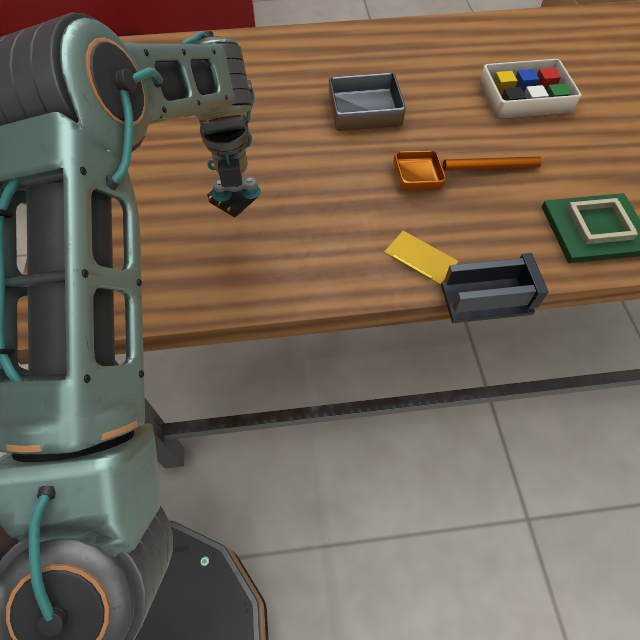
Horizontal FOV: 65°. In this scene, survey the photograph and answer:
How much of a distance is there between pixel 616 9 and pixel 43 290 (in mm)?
1614

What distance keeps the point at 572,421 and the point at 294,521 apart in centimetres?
94.7

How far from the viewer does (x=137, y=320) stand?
385 millimetres

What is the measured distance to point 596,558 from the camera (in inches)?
56.06

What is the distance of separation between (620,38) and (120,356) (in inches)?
69.07

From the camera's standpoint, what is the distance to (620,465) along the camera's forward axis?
61.38 inches

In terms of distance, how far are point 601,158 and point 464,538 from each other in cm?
106.4

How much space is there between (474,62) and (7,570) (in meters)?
1.323

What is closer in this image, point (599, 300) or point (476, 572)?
point (599, 300)

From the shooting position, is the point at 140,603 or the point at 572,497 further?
the point at 572,497

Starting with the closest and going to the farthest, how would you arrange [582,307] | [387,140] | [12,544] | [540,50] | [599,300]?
[12,544]
[599,300]
[387,140]
[540,50]
[582,307]

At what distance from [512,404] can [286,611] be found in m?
0.940

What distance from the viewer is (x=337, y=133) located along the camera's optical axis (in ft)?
3.562

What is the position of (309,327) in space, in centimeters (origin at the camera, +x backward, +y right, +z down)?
(-86.5, -1.8, 1.3)

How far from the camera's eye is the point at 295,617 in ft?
4.435

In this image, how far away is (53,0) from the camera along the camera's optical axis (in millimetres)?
1642

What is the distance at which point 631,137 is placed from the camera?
1.076 meters

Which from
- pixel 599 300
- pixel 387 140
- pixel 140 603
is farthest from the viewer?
pixel 387 140

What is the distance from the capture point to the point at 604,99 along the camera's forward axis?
3.751ft

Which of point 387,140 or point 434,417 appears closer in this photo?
point 387,140

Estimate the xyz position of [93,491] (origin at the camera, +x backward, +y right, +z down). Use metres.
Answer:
(-0.326, -0.147, 0.111)

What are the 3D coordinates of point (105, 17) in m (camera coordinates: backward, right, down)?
(-1.704, -0.728, -1.027)

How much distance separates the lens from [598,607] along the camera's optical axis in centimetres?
136.2
